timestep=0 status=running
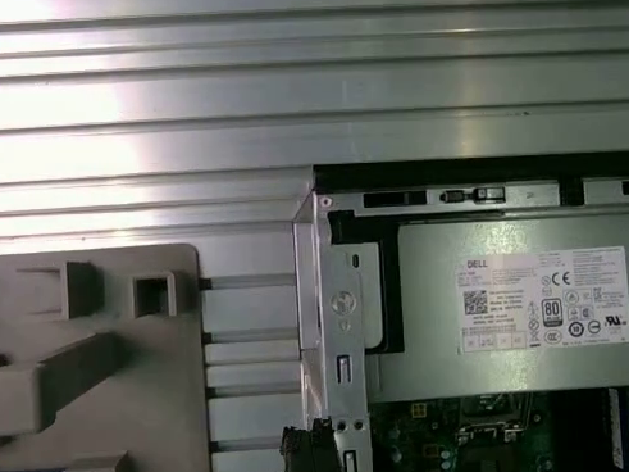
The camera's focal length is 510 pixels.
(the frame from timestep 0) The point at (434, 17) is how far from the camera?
40cm.

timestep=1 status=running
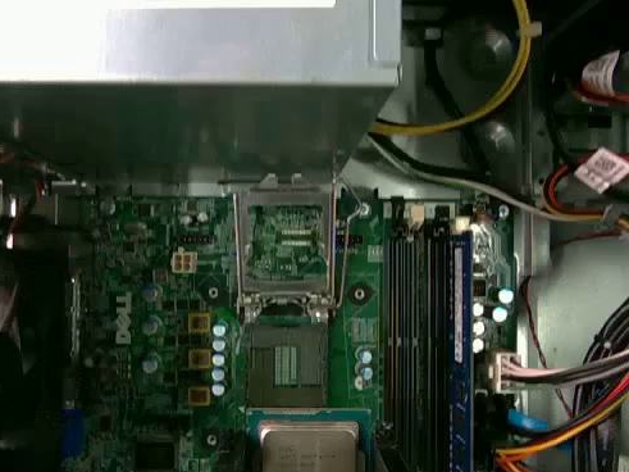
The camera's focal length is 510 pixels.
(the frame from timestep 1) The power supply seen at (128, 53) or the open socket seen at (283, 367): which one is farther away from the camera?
The open socket, it's more distant.

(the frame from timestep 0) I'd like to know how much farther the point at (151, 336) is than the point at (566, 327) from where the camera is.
Depth difference is 13cm.

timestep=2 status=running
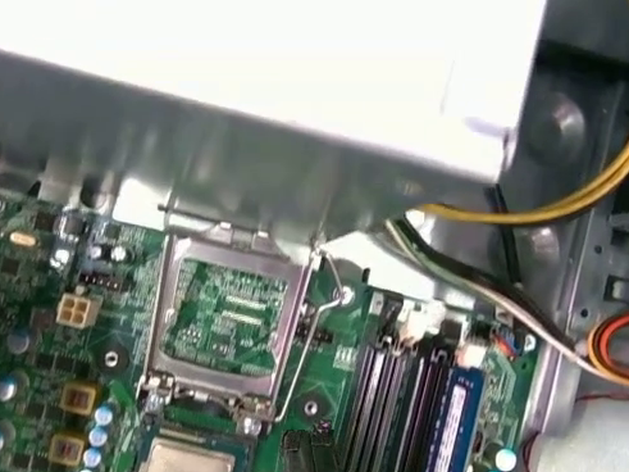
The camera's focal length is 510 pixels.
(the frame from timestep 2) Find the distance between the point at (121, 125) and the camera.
Roughly 7cm.

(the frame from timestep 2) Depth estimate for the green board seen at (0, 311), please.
It's about 18cm away.

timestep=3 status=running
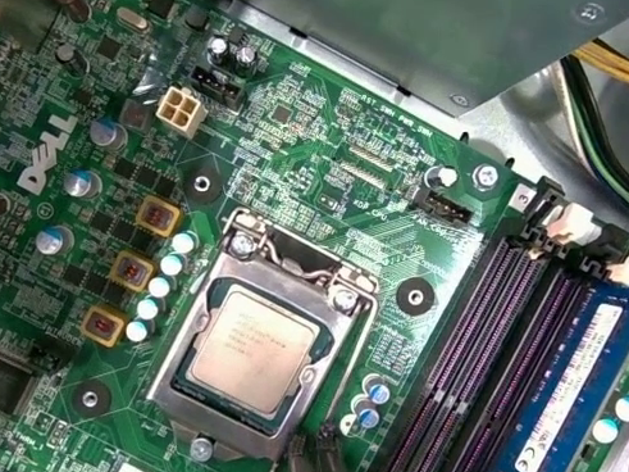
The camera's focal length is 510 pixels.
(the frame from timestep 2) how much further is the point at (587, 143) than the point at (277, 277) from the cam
The point at (587, 143) sits 4cm further back.

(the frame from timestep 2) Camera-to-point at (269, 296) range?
That's 19cm.

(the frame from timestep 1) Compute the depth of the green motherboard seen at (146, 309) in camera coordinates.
Roughly 25cm from the viewpoint.

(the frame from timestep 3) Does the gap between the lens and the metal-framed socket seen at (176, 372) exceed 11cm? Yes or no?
yes

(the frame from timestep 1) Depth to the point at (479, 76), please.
It's about 28cm away.

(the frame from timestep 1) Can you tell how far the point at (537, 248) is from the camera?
It's roughly 28cm from the lens.

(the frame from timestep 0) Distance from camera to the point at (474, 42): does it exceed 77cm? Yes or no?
no

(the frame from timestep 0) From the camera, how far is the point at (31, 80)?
That's 37cm.

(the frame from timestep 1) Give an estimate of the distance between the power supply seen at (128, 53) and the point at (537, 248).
Approximately 23cm.

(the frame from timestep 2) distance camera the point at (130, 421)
18cm from the camera.

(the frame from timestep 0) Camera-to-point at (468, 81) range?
Depth: 40cm.

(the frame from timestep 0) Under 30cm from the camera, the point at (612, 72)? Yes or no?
no

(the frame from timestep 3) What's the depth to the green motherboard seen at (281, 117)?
Looks like 16cm.

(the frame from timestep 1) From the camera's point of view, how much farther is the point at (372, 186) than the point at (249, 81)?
13cm farther.

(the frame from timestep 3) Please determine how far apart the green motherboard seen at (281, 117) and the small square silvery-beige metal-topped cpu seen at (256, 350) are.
Approximately 7cm.

